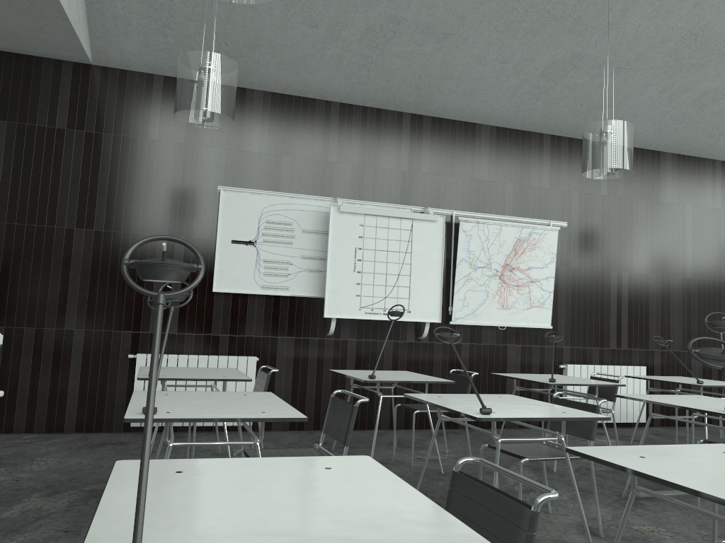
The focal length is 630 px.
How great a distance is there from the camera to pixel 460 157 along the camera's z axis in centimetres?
670

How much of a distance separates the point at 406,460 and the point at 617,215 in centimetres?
410

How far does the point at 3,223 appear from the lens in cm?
530

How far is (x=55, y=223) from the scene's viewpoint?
542 cm

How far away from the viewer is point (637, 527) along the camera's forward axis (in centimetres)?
344

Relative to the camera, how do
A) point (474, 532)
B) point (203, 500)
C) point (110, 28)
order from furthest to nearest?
point (110, 28), point (203, 500), point (474, 532)

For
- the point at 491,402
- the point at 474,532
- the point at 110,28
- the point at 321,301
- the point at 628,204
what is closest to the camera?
the point at 474,532

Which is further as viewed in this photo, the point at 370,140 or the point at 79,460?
the point at 370,140

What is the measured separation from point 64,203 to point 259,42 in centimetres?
221

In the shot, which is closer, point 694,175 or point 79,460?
point 79,460

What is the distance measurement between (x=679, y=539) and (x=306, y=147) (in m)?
4.50

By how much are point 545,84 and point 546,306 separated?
230 cm

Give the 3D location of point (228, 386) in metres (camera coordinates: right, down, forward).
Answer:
(-1.21, 1.04, 5.69)

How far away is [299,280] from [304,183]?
96 cm

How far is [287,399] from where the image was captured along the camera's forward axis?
593cm

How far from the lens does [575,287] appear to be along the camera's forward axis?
6979mm

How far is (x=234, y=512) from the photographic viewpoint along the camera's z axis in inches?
49.8

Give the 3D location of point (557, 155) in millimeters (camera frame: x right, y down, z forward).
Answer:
(2198, -1312, 7074)

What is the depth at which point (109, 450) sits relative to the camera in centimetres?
479

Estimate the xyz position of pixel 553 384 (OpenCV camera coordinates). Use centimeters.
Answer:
(143, 85, 471)

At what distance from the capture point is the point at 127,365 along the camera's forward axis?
5.51m

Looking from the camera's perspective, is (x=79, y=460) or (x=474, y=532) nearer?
(x=474, y=532)

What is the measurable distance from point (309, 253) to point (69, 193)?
2.18 meters
